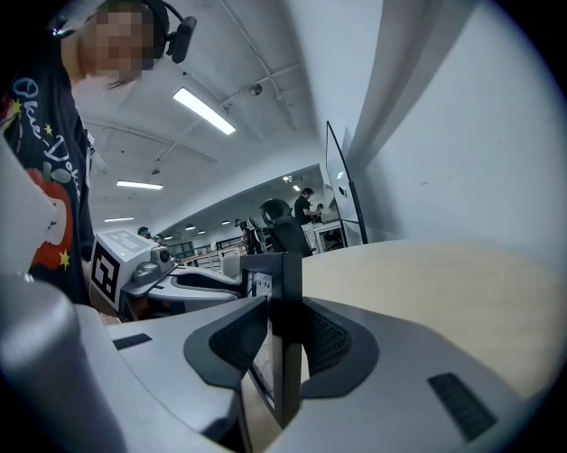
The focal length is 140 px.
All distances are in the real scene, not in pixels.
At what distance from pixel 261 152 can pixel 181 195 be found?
9.455ft

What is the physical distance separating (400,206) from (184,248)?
5.474 meters

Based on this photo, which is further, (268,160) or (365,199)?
(268,160)

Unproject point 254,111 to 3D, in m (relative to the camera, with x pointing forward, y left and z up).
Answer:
(2.036, 0.542, 2.146)

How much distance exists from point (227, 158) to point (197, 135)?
1.028 meters

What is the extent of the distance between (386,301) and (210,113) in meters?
2.481

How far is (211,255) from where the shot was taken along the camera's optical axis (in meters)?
3.345

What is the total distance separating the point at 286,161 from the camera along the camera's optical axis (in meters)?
2.883

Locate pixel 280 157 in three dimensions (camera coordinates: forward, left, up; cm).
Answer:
(290.2, 7.2, 158.9)

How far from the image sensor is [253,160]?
305.0 centimetres

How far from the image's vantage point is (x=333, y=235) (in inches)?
125.55

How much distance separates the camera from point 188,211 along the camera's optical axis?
3644 mm

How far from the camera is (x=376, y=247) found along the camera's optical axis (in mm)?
571

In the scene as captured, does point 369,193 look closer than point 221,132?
Yes

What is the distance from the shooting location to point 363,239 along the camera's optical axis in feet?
3.043

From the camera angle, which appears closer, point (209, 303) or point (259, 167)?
point (209, 303)

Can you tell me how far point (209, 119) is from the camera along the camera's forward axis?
1.537 metres

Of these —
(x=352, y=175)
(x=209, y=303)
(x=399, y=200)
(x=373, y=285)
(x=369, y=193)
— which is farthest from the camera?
(x=352, y=175)

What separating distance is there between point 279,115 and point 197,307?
10.457ft

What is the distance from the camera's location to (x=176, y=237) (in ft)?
14.719

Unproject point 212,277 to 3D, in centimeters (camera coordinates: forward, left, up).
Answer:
(16.6, 9.7, -7.0)

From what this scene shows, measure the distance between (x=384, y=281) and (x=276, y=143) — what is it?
10.986ft

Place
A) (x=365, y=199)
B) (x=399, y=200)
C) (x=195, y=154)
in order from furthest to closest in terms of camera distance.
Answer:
(x=195, y=154), (x=365, y=199), (x=399, y=200)
